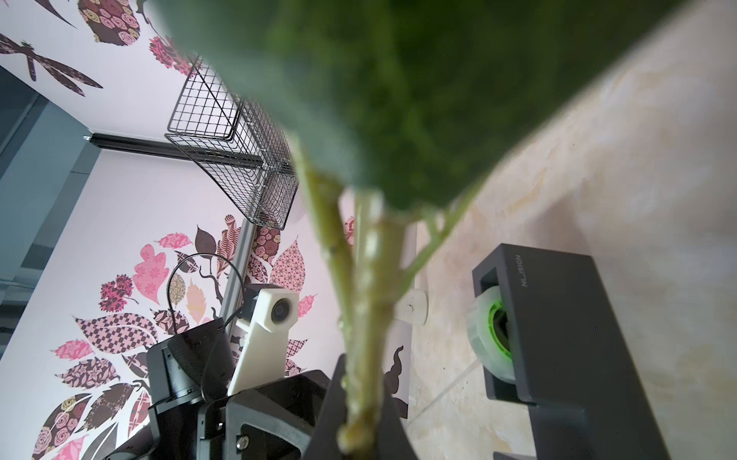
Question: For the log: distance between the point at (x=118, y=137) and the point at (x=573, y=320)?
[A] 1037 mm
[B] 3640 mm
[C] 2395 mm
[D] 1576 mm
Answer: A

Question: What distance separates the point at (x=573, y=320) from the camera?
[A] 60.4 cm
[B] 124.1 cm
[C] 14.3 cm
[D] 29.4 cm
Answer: C

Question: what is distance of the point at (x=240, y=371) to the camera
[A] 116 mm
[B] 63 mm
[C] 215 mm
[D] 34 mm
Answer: C

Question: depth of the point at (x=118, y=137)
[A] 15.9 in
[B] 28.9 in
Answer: B

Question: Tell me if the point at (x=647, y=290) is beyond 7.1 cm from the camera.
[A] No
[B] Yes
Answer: B

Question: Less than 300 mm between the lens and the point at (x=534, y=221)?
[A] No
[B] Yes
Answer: B

